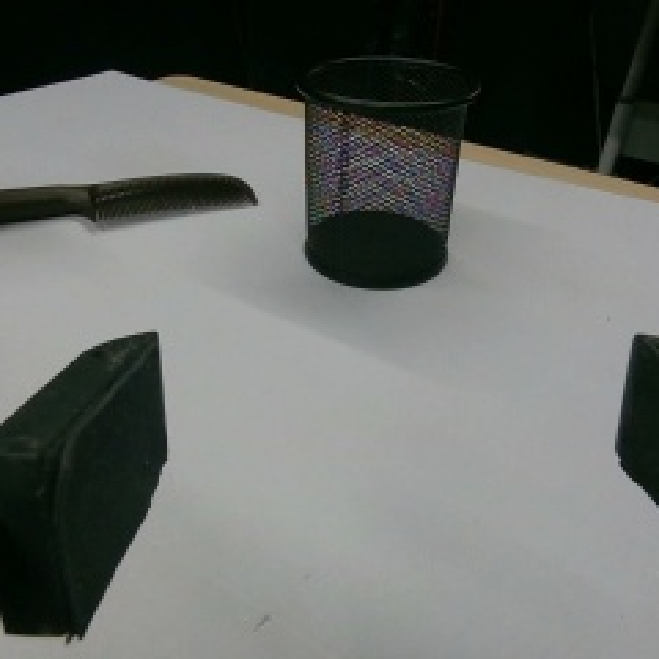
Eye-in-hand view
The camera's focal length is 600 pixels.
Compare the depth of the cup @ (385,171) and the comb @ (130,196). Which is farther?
The comb

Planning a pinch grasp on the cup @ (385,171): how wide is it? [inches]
About 3.0 inches

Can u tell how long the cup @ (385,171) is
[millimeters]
About 124 millimeters

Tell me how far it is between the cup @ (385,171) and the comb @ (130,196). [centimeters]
About 17.9 centimeters

